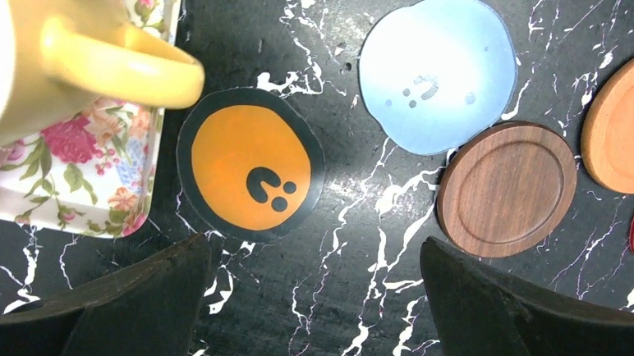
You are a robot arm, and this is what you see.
<question>Does the pale blue coaster at [438, 66] fall inside the right half of the frame?</question>
<answer>yes</answer>
<question>Suppose a fan blew on the yellow cup from the side that faces away from the centre of the picture. Which way would it get pushed, right or left?</question>
<answer>right</answer>
<question>After a pan to centre the yellow cup that goes twice as far as needed, on which side of centre does the yellow cup end up, right or left?</question>
<answer>right</answer>
